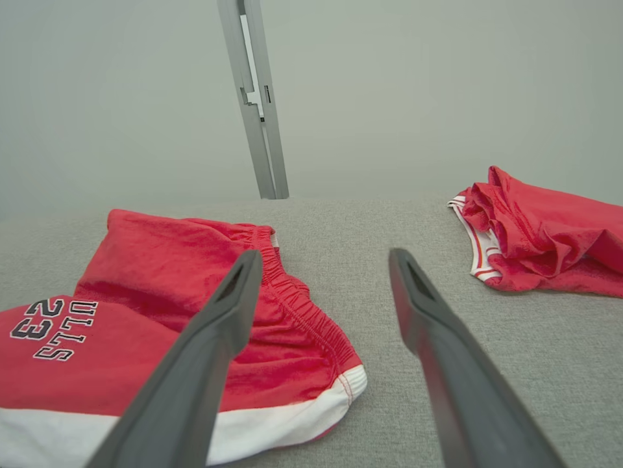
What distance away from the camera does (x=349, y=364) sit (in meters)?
0.200

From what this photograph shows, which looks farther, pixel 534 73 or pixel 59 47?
pixel 59 47

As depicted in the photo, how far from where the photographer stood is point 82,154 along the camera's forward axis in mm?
830

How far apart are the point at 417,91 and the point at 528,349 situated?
1.879 feet

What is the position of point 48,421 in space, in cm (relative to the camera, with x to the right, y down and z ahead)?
(-16.4, 11.7, 19.5)

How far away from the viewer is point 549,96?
0.627m

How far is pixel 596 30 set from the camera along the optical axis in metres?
0.560

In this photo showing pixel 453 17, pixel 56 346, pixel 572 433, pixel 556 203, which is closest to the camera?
pixel 572 433

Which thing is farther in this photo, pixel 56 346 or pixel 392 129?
pixel 392 129

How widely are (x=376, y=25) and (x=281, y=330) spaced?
2.016 feet

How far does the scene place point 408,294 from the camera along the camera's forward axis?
0.088 m

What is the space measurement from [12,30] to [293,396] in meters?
0.996

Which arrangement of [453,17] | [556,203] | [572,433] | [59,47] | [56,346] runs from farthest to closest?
[59,47] > [453,17] > [556,203] > [56,346] > [572,433]

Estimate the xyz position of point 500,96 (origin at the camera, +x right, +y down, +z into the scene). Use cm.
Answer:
(38.4, -27.8, 63.9)

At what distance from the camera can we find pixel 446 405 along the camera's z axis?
6.6cm

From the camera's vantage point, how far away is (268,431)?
7.17 inches

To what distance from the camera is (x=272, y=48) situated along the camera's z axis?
2.124 ft

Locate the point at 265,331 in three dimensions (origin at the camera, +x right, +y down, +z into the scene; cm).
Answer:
(-3.2, 6.9, 22.5)

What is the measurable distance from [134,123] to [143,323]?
692mm

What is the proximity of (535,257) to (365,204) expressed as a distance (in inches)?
8.82

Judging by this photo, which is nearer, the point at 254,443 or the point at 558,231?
the point at 254,443

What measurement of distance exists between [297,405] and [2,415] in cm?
19.0

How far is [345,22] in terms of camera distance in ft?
1.991
